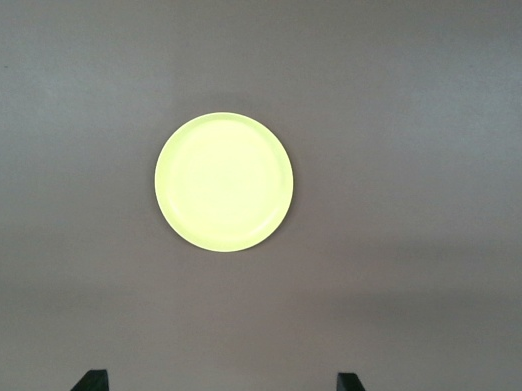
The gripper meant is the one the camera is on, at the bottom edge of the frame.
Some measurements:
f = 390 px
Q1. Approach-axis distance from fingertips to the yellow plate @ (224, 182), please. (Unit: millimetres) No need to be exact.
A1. 373 millimetres

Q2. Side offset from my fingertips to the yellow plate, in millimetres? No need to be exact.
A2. 24 millimetres left

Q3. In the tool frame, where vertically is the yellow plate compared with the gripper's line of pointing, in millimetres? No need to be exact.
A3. 97 millimetres up

